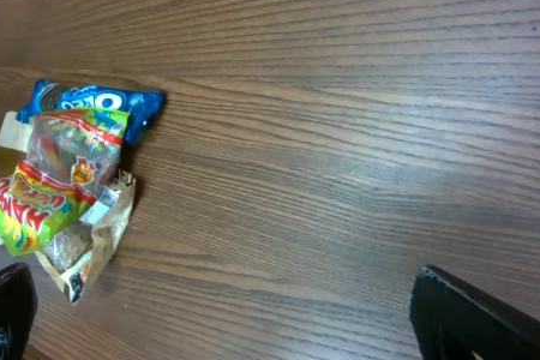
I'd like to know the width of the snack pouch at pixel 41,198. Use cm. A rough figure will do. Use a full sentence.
The width across the snack pouch at pixel 41,198 works out to 8 cm.
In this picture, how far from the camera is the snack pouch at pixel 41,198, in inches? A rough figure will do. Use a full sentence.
In camera coordinates, the snack pouch at pixel 41,198 has a depth of 14 in.
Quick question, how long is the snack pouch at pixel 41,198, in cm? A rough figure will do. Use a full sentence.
The estimate for the length of the snack pouch at pixel 41,198 is 16 cm.
